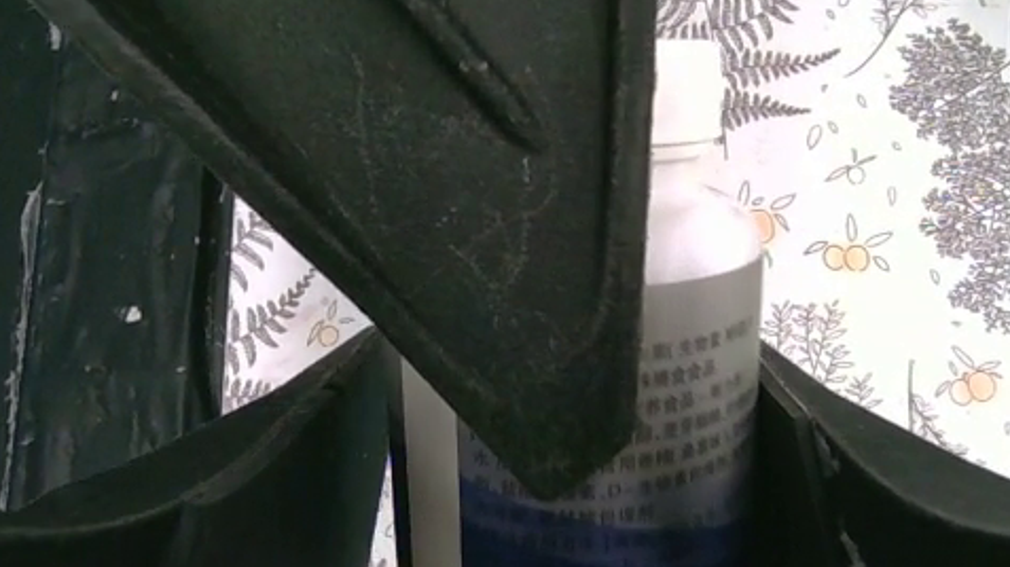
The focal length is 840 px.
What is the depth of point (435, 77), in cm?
7.8
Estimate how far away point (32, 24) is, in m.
0.335
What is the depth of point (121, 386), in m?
0.303
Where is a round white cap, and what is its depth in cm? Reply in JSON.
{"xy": [691, 85], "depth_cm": 9.6}
